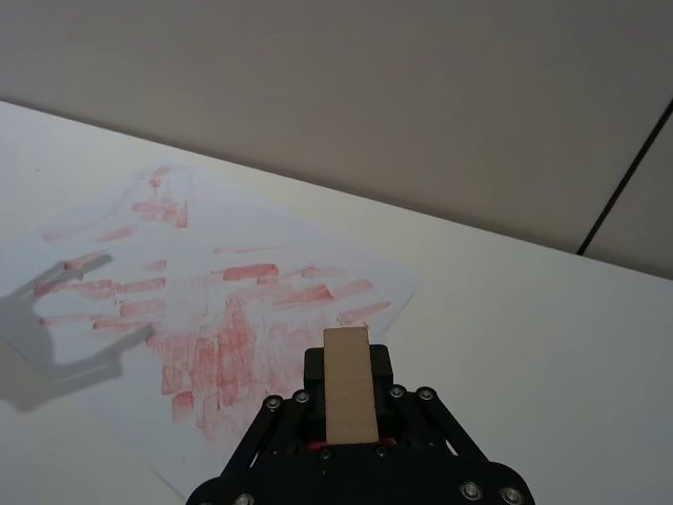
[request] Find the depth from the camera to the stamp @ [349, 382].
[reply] about 14.6 cm
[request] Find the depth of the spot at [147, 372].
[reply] about 26.6 cm
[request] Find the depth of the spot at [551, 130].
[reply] about 29.4 cm
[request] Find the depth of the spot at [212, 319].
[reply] about 29.5 cm
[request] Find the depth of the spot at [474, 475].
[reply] about 10.3 cm
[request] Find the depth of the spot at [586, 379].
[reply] about 26.8 cm
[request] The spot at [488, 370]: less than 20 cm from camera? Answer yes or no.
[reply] no
